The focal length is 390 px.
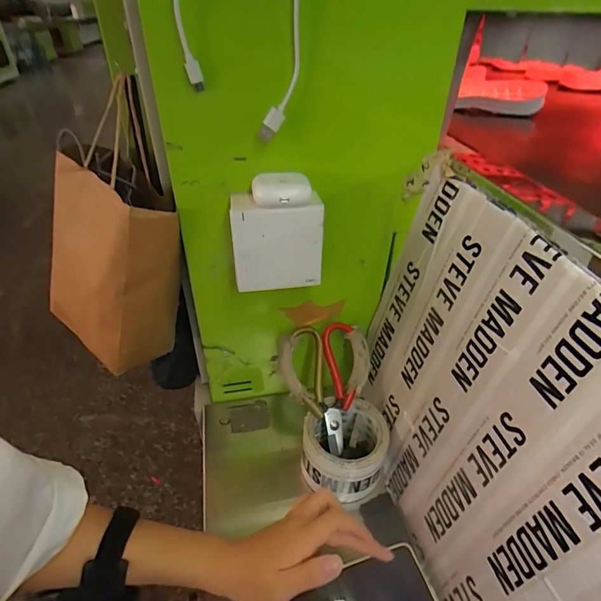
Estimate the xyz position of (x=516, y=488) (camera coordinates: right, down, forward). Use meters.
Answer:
(0.158, 0.138, 0.287)

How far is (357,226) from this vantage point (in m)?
0.43

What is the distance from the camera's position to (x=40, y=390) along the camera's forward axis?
156.3 centimetres

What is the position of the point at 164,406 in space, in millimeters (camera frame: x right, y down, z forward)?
(-511, 399, 1472)

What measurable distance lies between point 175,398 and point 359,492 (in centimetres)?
117.1

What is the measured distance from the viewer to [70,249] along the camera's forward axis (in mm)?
426

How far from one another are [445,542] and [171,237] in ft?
1.28

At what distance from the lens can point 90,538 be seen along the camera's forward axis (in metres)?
0.34

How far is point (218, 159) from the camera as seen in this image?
0.36 meters

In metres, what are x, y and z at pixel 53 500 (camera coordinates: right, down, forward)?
(-0.189, 0.152, 0.299)

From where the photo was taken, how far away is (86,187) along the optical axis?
400 millimetres

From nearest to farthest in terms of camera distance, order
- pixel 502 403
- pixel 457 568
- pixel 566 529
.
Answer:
pixel 566 529
pixel 502 403
pixel 457 568

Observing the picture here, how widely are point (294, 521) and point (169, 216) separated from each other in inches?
12.17

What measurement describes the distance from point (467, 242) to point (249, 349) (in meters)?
0.29

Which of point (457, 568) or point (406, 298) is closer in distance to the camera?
point (457, 568)

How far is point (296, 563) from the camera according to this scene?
1.105 feet

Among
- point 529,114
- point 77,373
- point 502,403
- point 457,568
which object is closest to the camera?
point 502,403

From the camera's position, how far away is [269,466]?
2.451 ft

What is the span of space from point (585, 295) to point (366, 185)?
22.0 centimetres

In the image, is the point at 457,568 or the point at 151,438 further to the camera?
the point at 151,438

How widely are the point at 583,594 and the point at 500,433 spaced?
0.10m

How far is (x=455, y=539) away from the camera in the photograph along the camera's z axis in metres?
0.35

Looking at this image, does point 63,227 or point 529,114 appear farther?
point 529,114
